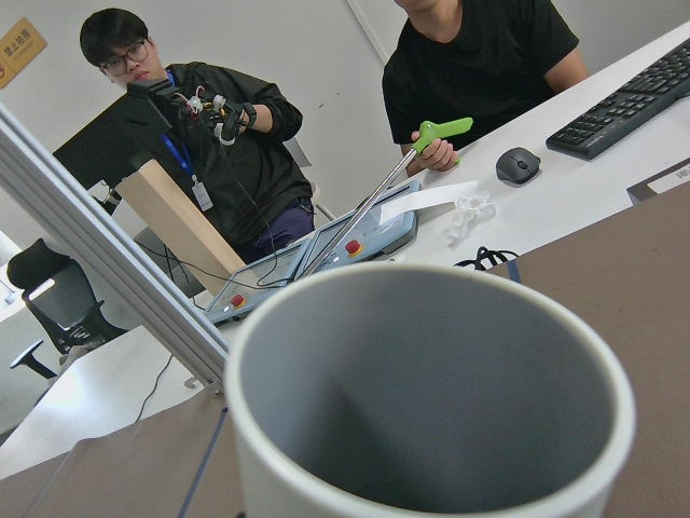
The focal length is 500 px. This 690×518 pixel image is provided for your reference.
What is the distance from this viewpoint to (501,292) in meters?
0.126

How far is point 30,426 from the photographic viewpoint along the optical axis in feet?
4.725

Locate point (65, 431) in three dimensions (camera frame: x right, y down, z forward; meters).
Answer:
(-0.710, 0.439, 1.255)

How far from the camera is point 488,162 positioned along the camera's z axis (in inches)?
40.90

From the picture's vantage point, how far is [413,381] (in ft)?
0.485

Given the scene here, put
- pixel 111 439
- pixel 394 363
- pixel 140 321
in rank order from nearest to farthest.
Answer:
pixel 394 363
pixel 140 321
pixel 111 439

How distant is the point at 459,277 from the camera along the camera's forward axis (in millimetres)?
129

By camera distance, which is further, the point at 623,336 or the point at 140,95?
the point at 140,95

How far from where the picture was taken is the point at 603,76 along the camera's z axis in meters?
1.040

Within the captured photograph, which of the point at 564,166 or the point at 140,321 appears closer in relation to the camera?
the point at 140,321

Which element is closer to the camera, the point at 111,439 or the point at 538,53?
the point at 111,439

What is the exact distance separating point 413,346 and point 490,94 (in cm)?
122.1

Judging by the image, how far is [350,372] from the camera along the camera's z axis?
0.475ft

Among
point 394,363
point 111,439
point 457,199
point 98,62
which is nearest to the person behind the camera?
point 394,363

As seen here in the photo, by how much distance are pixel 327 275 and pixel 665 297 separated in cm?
36.6

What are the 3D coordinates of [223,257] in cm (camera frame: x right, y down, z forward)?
(-33.7, 0.0, 137.0)

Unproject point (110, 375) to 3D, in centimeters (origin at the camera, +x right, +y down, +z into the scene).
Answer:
(-67.1, 33.5, 141.8)

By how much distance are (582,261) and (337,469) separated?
40.2 centimetres

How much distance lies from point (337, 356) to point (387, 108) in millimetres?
1327

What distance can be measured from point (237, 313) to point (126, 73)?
89.1 centimetres

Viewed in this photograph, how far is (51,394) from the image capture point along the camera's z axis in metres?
1.600

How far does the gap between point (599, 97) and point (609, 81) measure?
0.208 feet

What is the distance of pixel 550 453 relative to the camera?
12.1 cm
